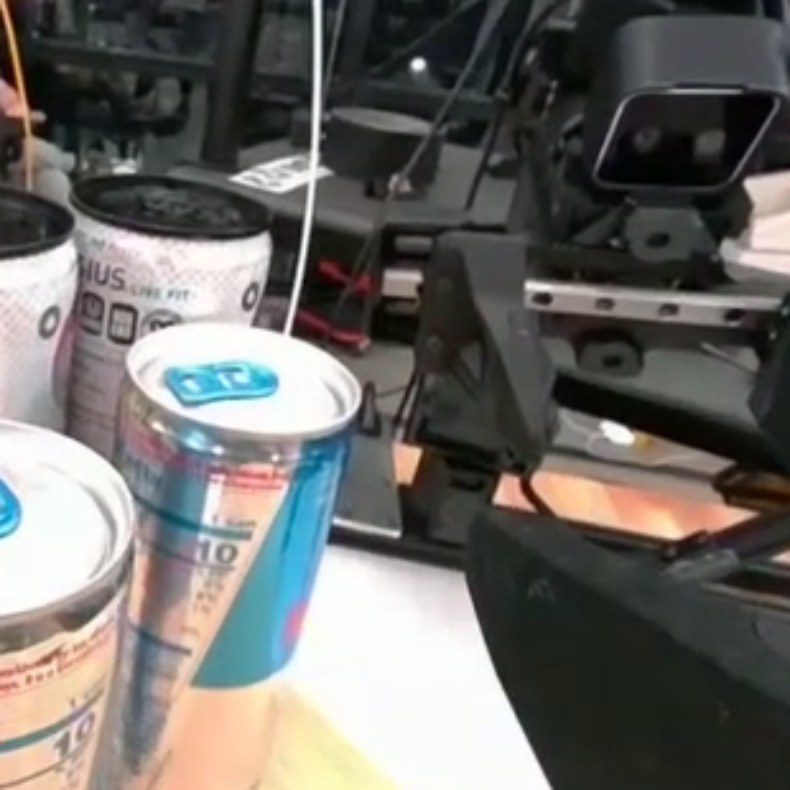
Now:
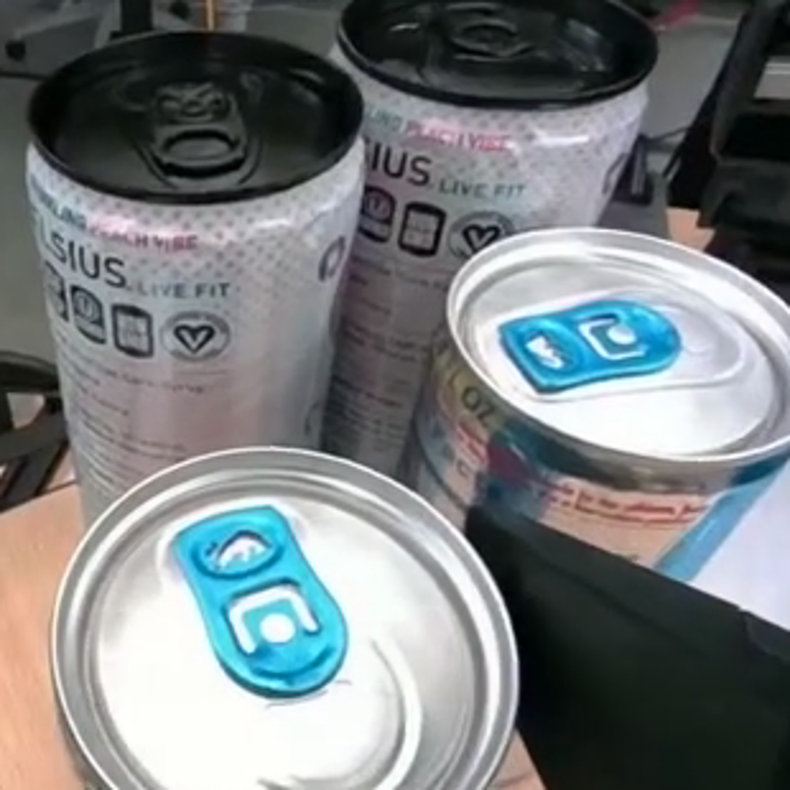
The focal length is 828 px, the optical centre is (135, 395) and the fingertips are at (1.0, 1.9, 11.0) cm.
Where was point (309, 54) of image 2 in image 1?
[44, 196]
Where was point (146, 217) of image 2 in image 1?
out of view
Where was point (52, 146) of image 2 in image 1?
out of view
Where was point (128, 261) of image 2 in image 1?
out of view
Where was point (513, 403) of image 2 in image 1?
[166, 407]
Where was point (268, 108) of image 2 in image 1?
[11, 220]
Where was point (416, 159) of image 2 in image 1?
[115, 270]
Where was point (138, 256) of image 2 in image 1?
out of view
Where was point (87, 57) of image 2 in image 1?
out of view
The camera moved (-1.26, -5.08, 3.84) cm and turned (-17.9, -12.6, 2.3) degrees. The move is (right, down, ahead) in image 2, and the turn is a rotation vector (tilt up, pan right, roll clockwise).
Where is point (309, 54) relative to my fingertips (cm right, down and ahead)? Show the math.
Match in image 1: (44, 196)
Lens distortion: small
Corrected for the turn = (44, 196) rotated by (17.9, 12.6, -2.3) degrees = (214, -110)
Disparity in y = -110 − 54 = -164 px
Pixels from centre = -110 − 395 = -505 px
Depth = (focal length × move down − pixels from centre × move ahead) ÷ disparity = (828 × (-5.08) − (-505) × 3.84) ÷ (-164) = (-4206.24 − (-1939.2)) ÷ (-164) = -2267.04 ÷ (-164) = 13.8 cm
Right of the camera = (x − centre x) × depth ÷ focal length = (309 − 135) × 13.8 ÷ 828 = 2.9 cm
Down from the camera = (y − centre y) × depth ÷ focal length = (54 − 395) × 13.8 ÷ 828 = -5.7 cm
From the fingertips = (right, down, depth) − fingertips = (2.9, -5.7, 13.8) − (1.0, 1.9, 11.0) = (1.9, -7.6, 2.8) cm
If I closed now, would that point be between the fingertips? no
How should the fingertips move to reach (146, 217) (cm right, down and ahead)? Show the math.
Match in image 1: out of view, so can't triangulate
Depth ≈ 11.9 cm
Right of the camera = (x − centre x) × depth ÷ focal length = (146 − 135) × 11.9 ÷ 828 = 0.2 cm
Down from the camera = (y − centre y) × depth ÷ focal length = (217 − 395) × 11.9 ÷ 828 = -2.6 cm
From the fingertips = (right, down, depth) − fingertips = (0.2, -2.6, 11.9) − (1.0, 1.9, 11.0) = (-0.8, -4.5, 0.9) cm
If I closed now, would that point be between the fingertips? no
